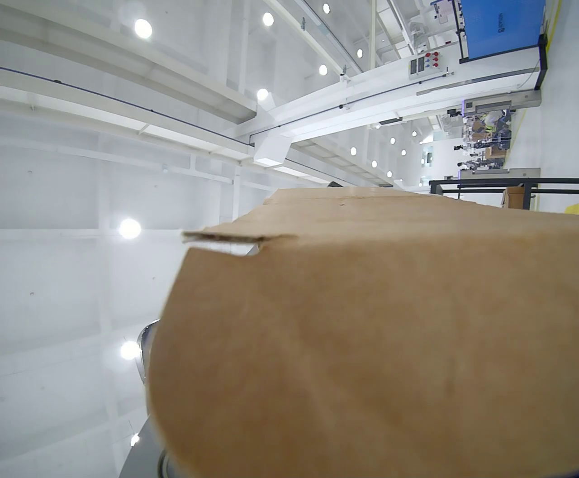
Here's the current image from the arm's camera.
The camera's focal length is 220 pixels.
* **true distance the point at [135, 156] to the point at [52, 364]:** 285 centimeters
* **camera range to the point at [125, 391]:** 312 centimeters
* **camera depth of the point at [135, 156]:** 300 centimeters
* **the point at [192, 91] vs the point at [235, 171] nearer camera:** the point at [192, 91]
* **distance from camera to the point at [50, 351]:** 258 centimeters
* **distance the point at [74, 404] to the point at [125, 391]:** 62 centimeters
